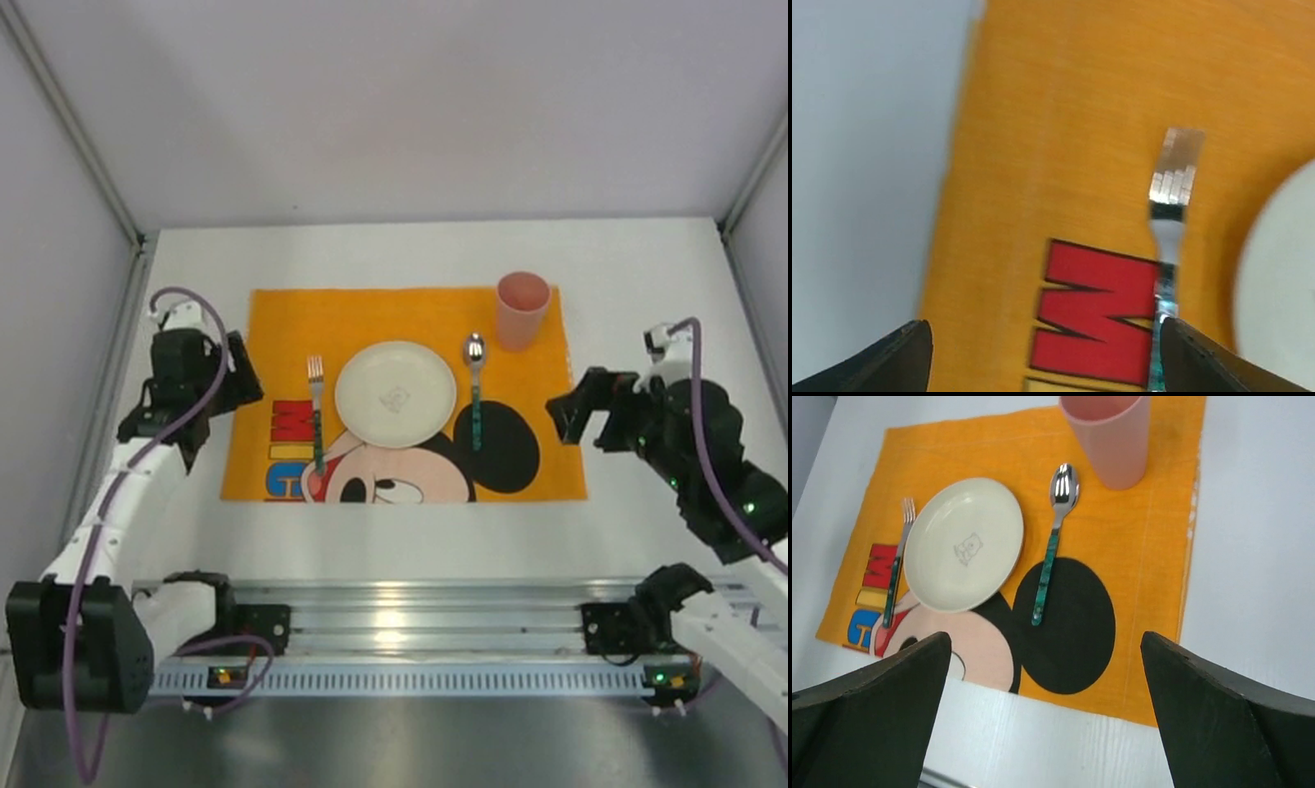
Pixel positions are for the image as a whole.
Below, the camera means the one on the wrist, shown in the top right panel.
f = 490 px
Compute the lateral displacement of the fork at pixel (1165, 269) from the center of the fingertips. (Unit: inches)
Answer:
2.9 inches right
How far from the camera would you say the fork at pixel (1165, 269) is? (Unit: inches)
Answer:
11.7 inches
